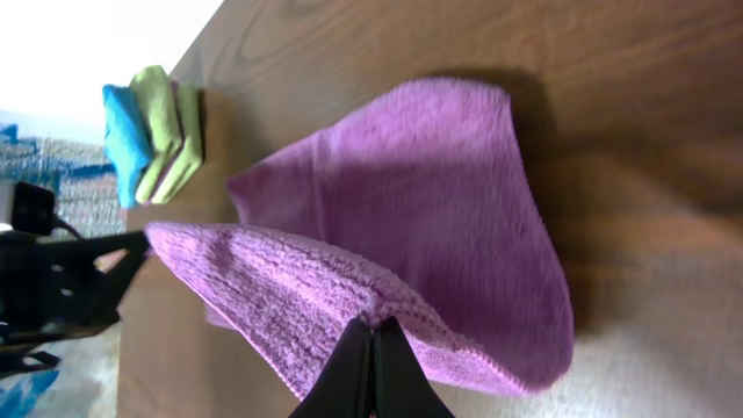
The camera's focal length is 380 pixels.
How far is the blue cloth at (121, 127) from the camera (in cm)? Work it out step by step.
Physical span ≈ 12.9 cm
Edge pixels: (110, 85), (137, 183)
Span in pixels = √((137 − 110)² + (183 − 85)²) = 102 px
Depth = focal length × physical span ÷ span in pixels = 380 × 12.9 ÷ 102 = 48.1 cm
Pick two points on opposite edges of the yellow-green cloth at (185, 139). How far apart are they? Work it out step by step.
Physical span ≈ 15.2 cm
Edge pixels: (173, 195), (197, 92)
Span in pixels = √((197 − 173)² + (195 − 92)²) = 106 px
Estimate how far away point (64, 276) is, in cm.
27.9
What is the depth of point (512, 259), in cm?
16.5
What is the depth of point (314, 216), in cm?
27.4
